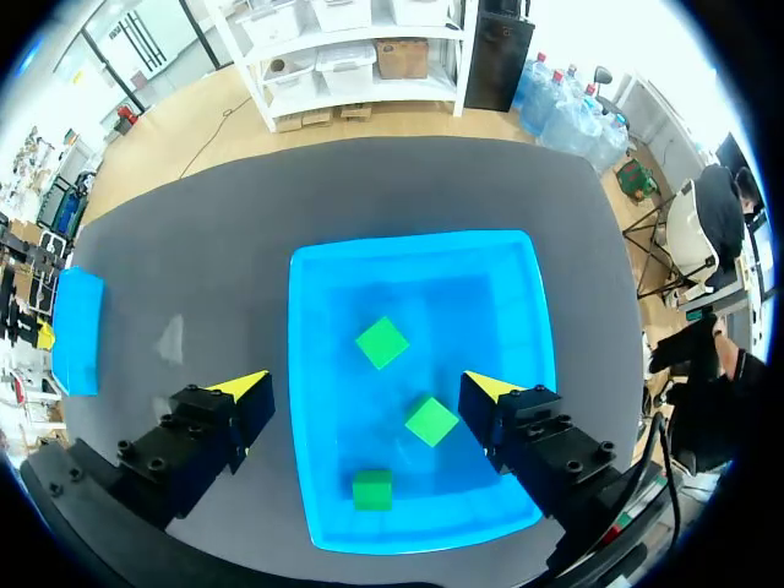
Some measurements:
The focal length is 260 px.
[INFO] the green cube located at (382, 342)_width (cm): 2.9
